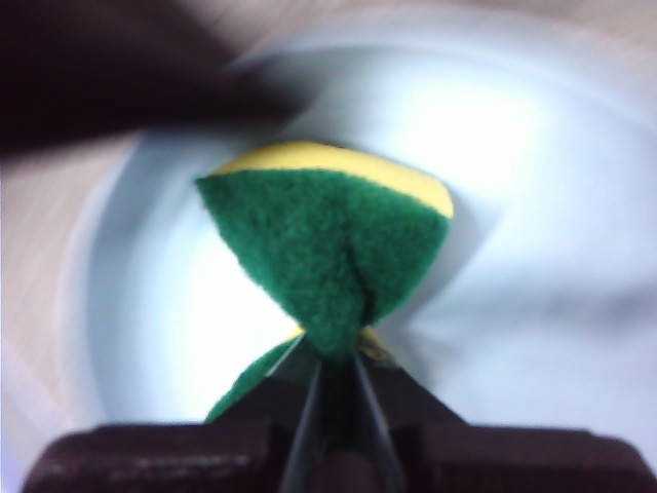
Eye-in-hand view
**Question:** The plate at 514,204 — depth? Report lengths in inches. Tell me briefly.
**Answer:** The camera sees the plate at 514,204 at a depth of 7.5 inches.

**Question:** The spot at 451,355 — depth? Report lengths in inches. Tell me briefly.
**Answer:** The camera sees the spot at 451,355 at a depth of 7.9 inches.

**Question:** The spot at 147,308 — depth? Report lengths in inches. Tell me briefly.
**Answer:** The camera sees the spot at 147,308 at a depth of 8.5 inches.

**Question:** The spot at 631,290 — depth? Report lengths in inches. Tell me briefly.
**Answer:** The camera sees the spot at 631,290 at a depth of 7.0 inches.

